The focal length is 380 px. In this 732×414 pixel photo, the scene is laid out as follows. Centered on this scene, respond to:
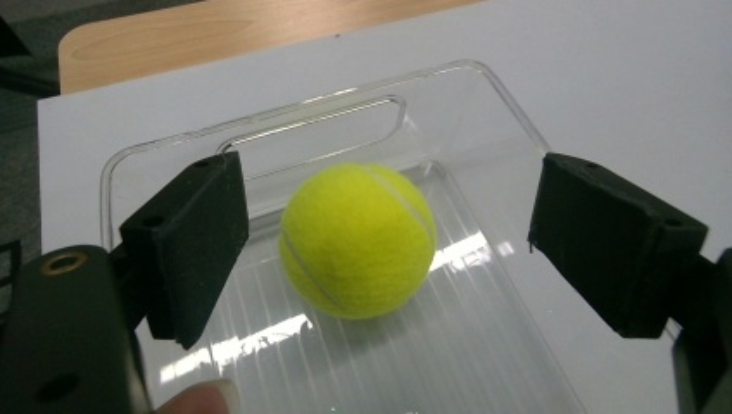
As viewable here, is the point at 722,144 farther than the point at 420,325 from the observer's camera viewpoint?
Yes

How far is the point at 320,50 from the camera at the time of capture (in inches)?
10.60

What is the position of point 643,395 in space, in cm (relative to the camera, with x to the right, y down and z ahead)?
(12.9, 8.8, 17.3)

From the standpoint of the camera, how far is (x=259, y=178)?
214mm

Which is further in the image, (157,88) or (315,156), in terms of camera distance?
(157,88)

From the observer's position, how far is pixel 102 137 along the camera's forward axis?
0.23 m

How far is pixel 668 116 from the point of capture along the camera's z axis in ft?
0.83

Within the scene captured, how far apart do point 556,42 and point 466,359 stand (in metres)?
0.24

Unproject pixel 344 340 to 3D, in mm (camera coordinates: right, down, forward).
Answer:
(-10, 63, 178)

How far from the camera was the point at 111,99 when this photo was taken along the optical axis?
24.4 cm

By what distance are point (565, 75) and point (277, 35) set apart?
0.734 ft

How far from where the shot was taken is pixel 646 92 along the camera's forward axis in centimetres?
26.3

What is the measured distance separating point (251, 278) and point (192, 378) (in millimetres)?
50

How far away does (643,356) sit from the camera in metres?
0.18

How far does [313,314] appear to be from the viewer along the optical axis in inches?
7.20

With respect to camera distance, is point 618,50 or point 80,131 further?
point 618,50

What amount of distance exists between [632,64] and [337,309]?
283 mm
